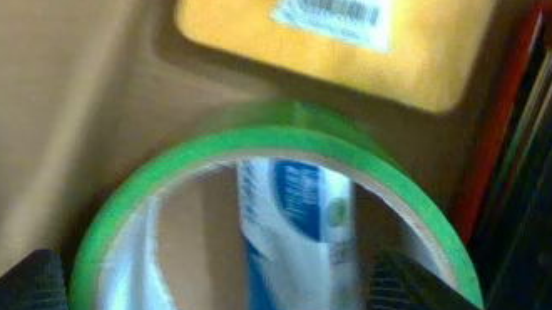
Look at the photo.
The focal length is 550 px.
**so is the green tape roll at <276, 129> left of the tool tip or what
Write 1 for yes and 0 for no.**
0

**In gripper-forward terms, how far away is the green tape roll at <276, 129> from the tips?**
27 mm.

